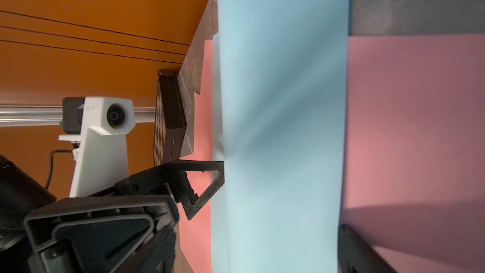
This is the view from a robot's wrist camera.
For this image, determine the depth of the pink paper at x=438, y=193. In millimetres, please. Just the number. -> 68
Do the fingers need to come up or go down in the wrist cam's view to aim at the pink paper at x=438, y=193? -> up
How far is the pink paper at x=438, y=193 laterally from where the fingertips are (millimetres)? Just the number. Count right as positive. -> +65
